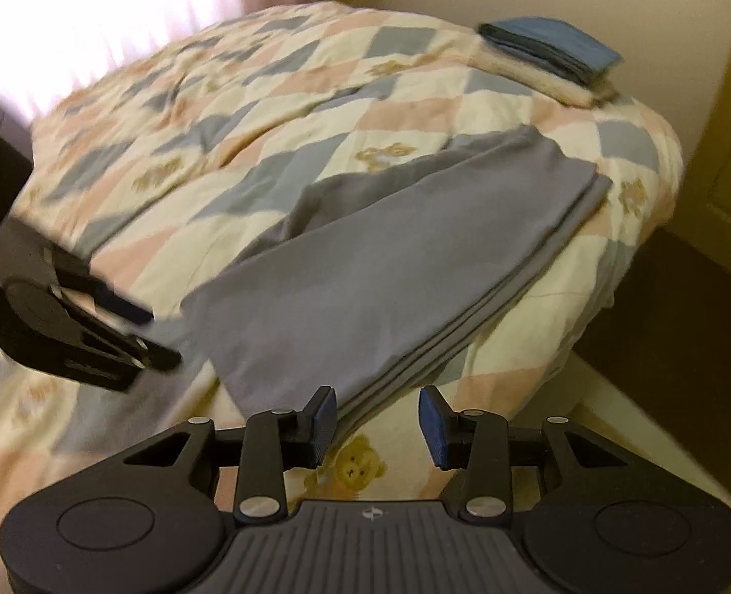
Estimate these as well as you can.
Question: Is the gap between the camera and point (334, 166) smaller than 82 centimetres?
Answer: Yes

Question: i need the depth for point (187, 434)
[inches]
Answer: 3.2 inches

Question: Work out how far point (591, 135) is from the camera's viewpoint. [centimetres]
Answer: 44.9 centimetres

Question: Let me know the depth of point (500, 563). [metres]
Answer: 0.041 metres

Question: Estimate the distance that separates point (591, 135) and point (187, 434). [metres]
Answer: 0.589 metres

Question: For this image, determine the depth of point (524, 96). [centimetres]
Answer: 57.0 centimetres

